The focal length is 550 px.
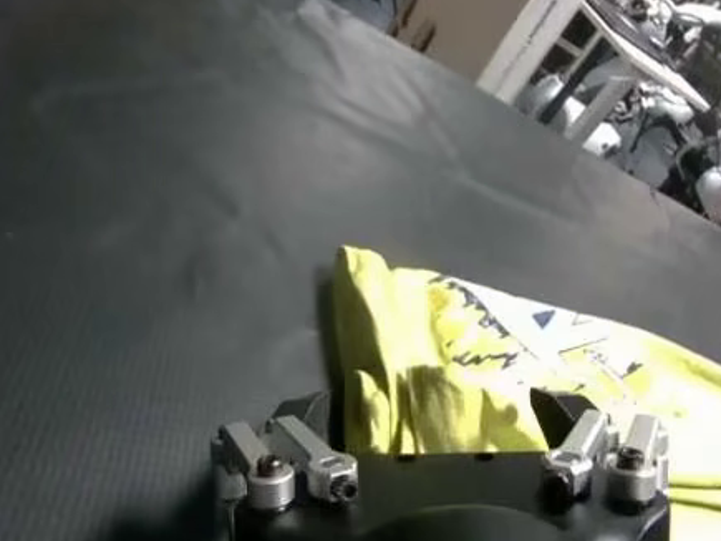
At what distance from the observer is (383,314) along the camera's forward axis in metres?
0.25

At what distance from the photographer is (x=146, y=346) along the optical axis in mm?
210

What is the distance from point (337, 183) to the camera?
33.7cm

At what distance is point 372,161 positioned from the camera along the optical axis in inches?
14.68

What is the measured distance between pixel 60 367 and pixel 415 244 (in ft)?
0.67

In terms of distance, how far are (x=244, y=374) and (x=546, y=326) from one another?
0.19m

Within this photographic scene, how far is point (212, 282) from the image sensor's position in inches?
9.56

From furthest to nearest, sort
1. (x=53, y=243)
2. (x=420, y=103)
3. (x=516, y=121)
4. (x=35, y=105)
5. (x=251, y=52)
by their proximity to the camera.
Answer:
(x=516, y=121) → (x=420, y=103) → (x=251, y=52) → (x=35, y=105) → (x=53, y=243)

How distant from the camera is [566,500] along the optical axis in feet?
0.48

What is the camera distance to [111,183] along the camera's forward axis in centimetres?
25.2

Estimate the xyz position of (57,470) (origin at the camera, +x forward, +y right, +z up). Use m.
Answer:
(0.170, -0.090, -0.059)

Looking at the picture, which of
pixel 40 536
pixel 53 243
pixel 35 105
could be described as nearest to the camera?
pixel 40 536

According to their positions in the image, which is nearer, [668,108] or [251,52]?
[251,52]

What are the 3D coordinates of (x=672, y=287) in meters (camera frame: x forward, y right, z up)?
(0.487, 0.294, -0.016)

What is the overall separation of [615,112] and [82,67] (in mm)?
2252

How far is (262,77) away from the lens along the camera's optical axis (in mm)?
375

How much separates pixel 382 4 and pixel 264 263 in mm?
3251

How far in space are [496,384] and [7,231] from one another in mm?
220

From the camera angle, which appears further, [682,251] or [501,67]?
[501,67]

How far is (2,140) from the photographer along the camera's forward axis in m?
0.24

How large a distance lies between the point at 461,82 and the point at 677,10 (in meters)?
2.45

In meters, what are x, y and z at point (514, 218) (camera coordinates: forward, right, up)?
(0.422, 0.122, 0.041)
